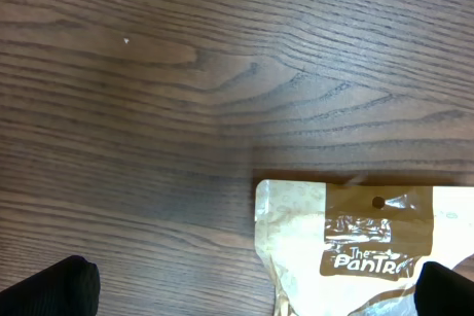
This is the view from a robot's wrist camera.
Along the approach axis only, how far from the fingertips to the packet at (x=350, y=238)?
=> roughly 9.7 cm
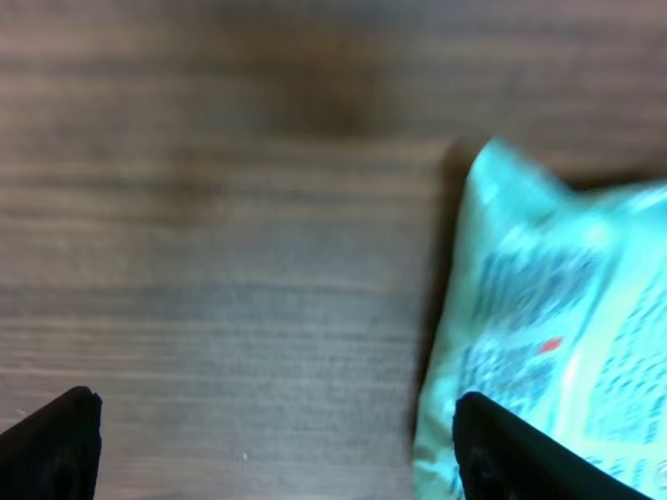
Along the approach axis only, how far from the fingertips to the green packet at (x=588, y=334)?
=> roughly 3.6 cm
